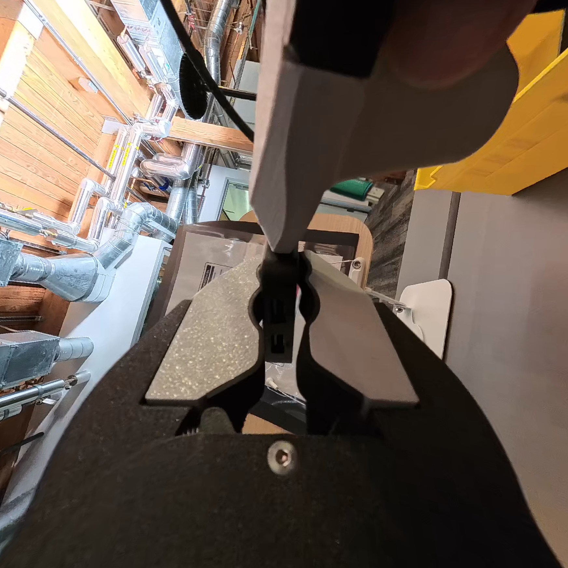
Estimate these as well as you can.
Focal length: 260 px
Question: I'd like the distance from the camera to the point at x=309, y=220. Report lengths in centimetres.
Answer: roughly 7.3cm

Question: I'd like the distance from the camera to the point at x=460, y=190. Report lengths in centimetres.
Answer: roughly 29.2cm

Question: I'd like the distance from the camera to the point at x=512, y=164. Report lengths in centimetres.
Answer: roughly 23.5cm

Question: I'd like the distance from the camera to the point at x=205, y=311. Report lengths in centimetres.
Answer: roughly 9.0cm

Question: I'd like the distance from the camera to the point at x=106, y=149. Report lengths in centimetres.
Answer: roughly 294.0cm

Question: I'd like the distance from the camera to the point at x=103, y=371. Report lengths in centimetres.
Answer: roughly 269.4cm

